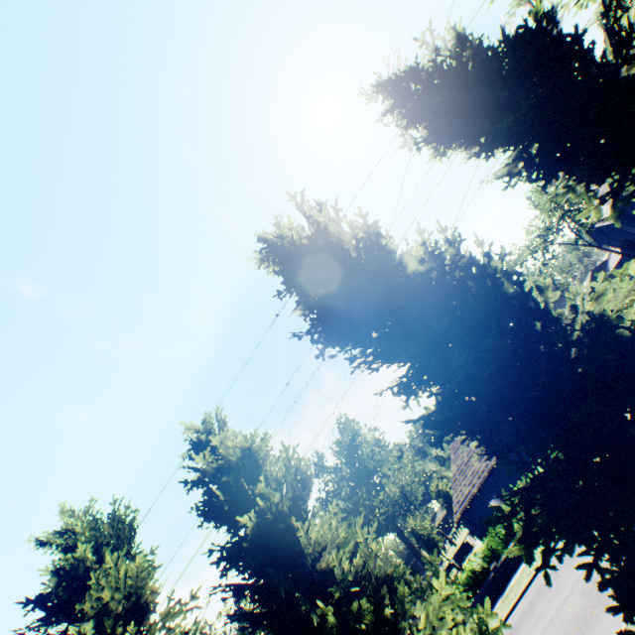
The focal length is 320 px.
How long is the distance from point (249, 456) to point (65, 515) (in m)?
7.56

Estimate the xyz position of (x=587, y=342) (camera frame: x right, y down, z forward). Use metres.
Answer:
(4.05, 0.38, 4.76)

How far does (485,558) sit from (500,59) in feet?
79.2

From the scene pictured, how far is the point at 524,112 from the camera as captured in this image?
6.48m

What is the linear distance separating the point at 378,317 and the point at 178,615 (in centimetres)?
1002

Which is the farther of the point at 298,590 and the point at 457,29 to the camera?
the point at 457,29

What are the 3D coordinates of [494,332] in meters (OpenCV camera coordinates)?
(3.51, 0.31, 6.30)

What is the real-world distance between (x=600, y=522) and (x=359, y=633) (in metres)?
4.01

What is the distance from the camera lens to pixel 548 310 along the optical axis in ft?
16.8

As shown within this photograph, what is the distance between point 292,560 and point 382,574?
5.97 feet

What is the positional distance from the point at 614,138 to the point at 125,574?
1463 centimetres

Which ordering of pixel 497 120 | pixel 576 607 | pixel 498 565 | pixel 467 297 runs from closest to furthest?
pixel 467 297 < pixel 497 120 < pixel 576 607 < pixel 498 565

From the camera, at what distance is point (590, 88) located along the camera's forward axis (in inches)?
222

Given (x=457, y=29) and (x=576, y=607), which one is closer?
(x=457, y=29)

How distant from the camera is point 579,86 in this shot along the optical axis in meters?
6.06

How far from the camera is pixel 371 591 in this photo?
18.7 ft

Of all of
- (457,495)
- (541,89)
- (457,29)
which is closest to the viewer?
(541,89)

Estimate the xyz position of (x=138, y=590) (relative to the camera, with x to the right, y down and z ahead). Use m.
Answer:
(-4.79, 7.30, 8.48)

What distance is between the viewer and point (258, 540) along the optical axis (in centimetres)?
604

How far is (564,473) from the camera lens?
448 centimetres

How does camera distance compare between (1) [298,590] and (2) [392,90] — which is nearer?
(1) [298,590]

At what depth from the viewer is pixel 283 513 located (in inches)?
262

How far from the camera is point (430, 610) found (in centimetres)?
523
